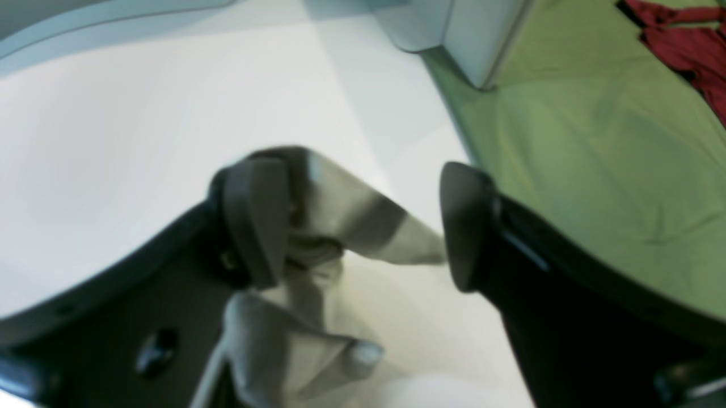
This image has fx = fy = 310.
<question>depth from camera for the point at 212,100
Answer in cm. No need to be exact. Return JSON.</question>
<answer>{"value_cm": 38}</answer>
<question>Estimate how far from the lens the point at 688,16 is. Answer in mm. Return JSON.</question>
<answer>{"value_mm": 522}</answer>
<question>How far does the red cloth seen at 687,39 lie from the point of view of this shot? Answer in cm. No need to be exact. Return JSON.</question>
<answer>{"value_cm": 50}</answer>
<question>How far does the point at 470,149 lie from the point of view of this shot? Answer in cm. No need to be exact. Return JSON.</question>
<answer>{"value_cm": 36}</answer>
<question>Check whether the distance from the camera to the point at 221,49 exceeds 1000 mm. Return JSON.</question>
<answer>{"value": false}</answer>
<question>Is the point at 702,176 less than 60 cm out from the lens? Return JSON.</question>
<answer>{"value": true}</answer>
